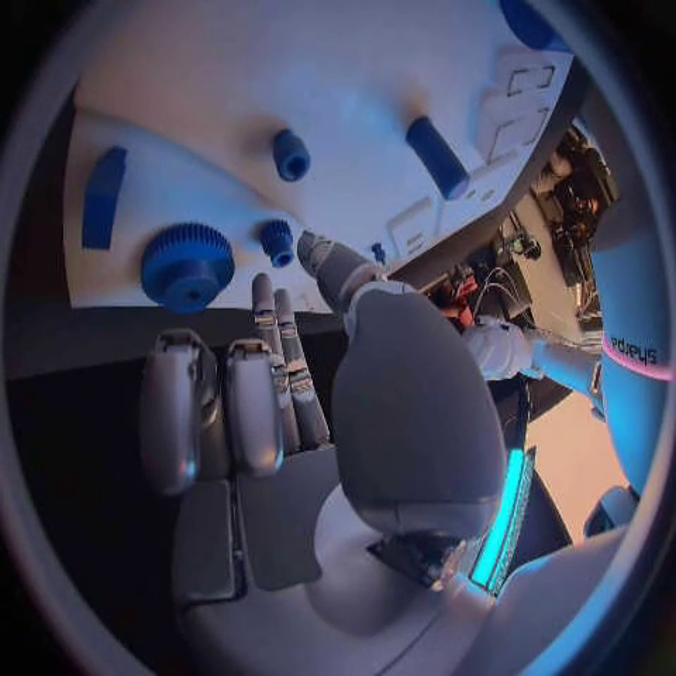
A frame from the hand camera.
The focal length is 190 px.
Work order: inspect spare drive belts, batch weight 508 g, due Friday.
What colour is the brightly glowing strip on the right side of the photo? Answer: Cyan, or bright turquoise
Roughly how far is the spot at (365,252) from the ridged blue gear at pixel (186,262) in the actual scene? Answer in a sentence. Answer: The 3D distance between the spot at (365,252) and the ridged blue gear at pixel (186,262) comes to 181 mm.
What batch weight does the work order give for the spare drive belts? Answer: 508 g
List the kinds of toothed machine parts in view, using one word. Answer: Gears
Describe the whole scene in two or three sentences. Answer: A grey robotic hand reaches toward a pale surface holding several blue parts, including gears and cylinders. A glowing strip and part of a robot are on the right, with cluttered equipment in the background. The view is round, with dark edges.
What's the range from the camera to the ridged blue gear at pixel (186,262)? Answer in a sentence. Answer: The ridged blue gear at pixel (186,262) appears at a camera distance of 88 mm.
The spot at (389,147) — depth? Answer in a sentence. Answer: Relative to the camera, the spot at (389,147) sits at a depth of 84 mm.
